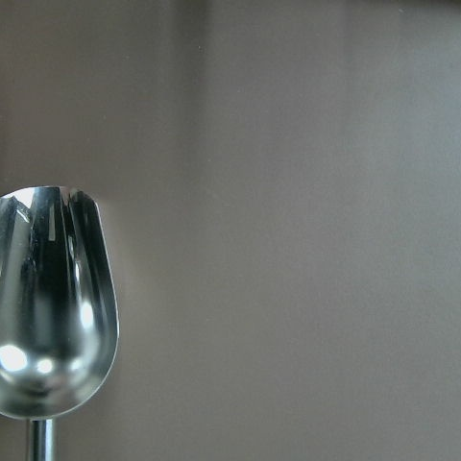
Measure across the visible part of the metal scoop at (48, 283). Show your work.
Actual size: about 14.6 cm
Endpoints: (22, 418), (68, 189)
Apparent size = sqrt((68 - 22)^2 + (418 - 189)^2) = 234 px
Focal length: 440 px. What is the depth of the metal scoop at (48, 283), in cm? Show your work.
Depth = focal length * actual size / apparent size = 440 * 14.6 / 234 = 27.5 cm
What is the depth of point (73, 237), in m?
0.294
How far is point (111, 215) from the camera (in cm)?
31.1
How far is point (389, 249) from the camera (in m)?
0.321
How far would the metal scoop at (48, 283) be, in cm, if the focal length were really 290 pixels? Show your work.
Depth = focal length * actual size / apparent size = 290 * 14.6 / 234 = 18.1 cm
